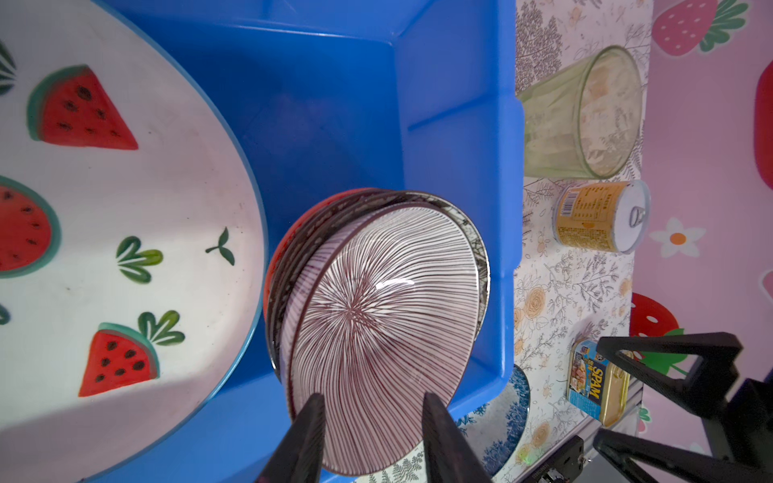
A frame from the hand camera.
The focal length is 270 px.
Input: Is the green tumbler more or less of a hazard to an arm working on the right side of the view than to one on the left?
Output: More
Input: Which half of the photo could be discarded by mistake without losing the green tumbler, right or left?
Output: Left
